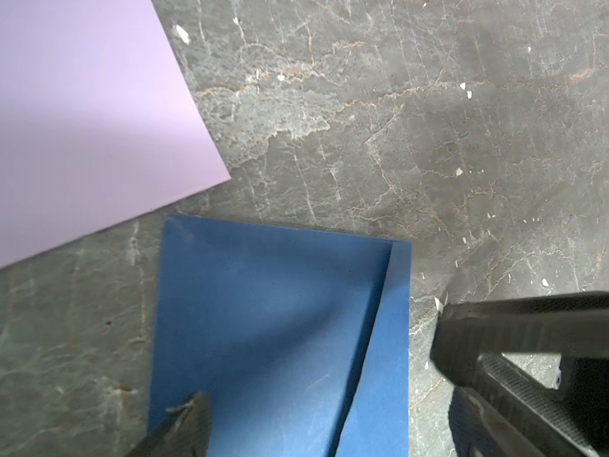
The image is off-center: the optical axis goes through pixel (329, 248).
1. Along the camera's axes (x right, y up, z backward), how many mm is the envelope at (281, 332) from the gripper's fingertips in x, in y, and in z? Make each value positive if it lies on that axis's positive side of the fingertips.
(-18, 18, -18)
